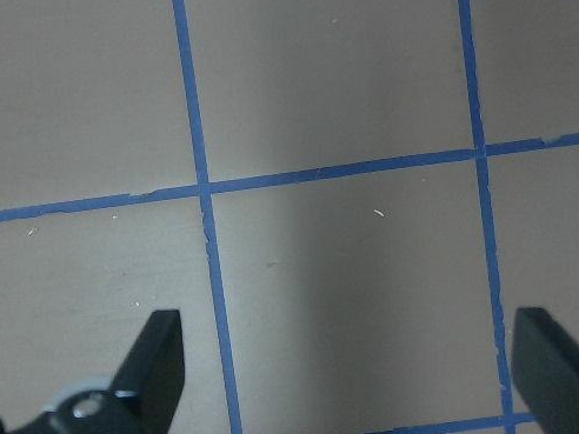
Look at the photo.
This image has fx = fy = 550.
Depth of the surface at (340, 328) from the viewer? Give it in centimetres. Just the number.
48.9
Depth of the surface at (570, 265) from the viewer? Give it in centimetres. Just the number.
47.8
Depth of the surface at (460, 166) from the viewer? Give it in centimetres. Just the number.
47.2
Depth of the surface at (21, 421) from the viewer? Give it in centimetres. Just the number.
50.6
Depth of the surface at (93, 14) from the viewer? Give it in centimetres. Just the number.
46.9
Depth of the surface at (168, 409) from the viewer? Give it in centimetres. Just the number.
13.3
